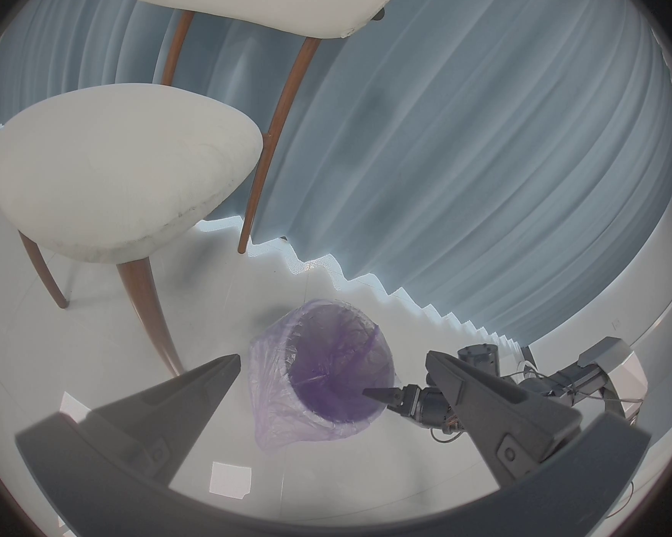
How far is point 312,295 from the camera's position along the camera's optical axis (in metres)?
0.683

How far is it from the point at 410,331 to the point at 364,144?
78.5 centimetres

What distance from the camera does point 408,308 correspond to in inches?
37.60

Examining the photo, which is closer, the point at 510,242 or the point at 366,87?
the point at 366,87

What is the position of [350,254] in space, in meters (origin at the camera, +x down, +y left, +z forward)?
(-0.051, -0.053, 0.738)

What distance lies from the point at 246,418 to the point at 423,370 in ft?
2.288

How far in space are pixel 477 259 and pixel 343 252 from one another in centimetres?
54.7

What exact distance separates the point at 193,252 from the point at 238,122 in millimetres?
466

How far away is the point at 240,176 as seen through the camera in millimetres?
179

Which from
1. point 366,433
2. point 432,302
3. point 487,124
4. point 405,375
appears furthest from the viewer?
point 432,302

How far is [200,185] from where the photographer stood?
0.395 feet

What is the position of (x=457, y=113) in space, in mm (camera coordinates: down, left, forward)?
(-385, -311, 368)

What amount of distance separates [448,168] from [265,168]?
459mm

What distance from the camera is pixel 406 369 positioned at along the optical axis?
723 mm

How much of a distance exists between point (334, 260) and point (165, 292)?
2.093ft

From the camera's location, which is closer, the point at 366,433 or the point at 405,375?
the point at 366,433

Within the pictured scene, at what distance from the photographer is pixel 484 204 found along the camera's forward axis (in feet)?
1.706

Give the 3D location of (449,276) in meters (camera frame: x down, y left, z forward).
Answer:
(0.038, -0.483, 0.783)

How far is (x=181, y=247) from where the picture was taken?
51.6cm

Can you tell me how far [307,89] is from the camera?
1.011 ft

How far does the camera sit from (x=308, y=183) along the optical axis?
547 millimetres

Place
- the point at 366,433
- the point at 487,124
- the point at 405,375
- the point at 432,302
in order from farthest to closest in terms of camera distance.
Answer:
1. the point at 432,302
2. the point at 405,375
3. the point at 366,433
4. the point at 487,124

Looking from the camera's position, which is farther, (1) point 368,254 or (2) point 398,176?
(1) point 368,254
